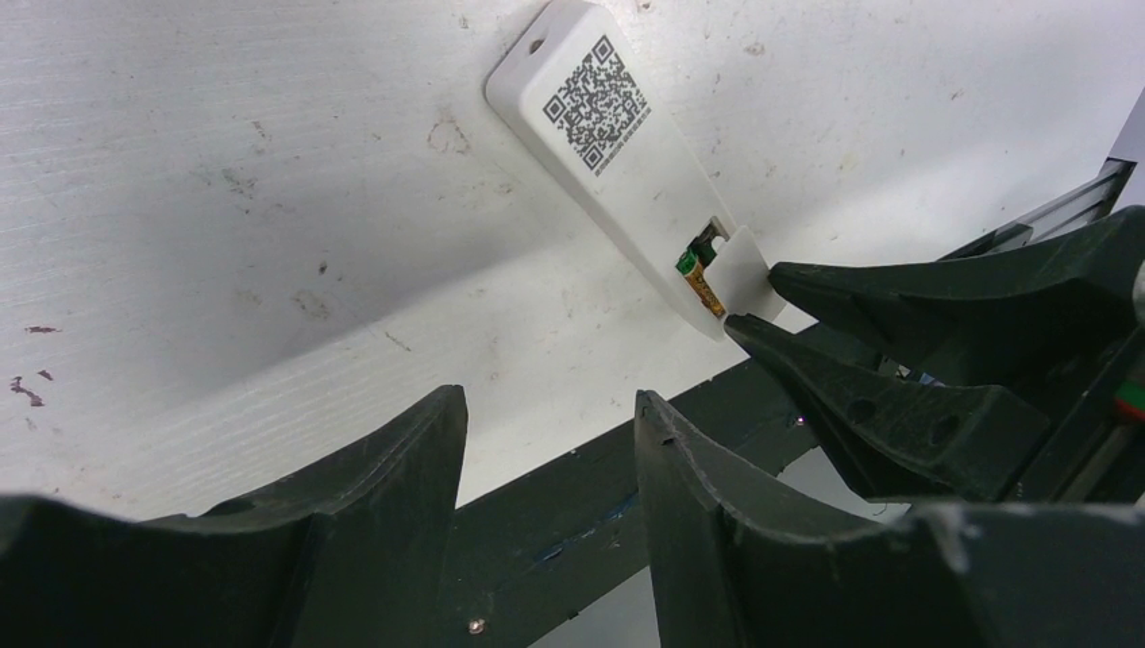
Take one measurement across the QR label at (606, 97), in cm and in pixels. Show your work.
True size ≈ 2.5 cm
Edge pixels: (570, 142), (628, 72)
Size in the image = √((628 − 570)² + (142 − 72)²) = 91 px
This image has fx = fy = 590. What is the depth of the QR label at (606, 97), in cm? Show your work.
Depth = focal length × true size / size in the image = 590 × 2.5 / 91 = 16.2 cm
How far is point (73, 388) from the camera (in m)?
0.135
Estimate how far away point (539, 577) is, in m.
0.292
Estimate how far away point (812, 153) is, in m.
0.260
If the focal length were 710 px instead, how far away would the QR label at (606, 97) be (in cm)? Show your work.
Depth = focal length × true size / size in the image = 710 × 2.5 / 91 = 19.5 cm
